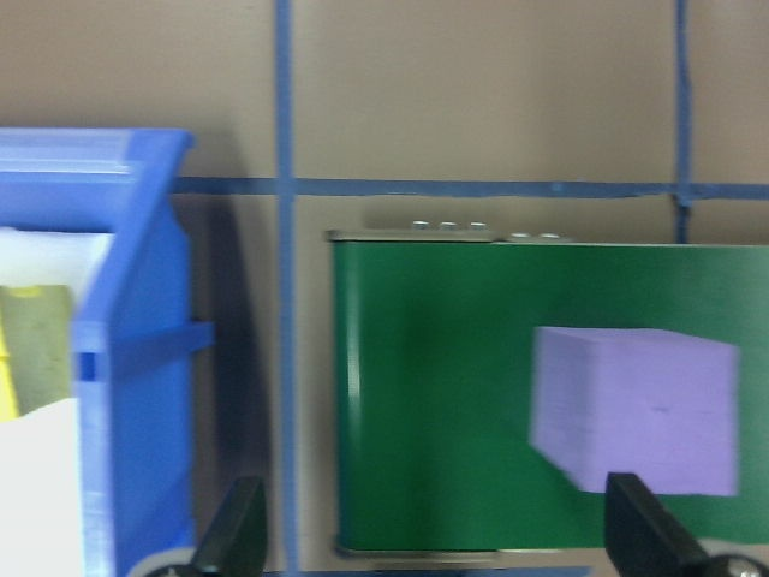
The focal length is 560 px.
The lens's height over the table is 33.6 cm.
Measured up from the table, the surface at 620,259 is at 7.0 cm.
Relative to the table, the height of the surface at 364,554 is 7.2 cm.
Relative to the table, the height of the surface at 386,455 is 7.1 cm.
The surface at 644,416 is 10.2 cm above the table.
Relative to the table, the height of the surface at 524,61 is 0.0 cm.
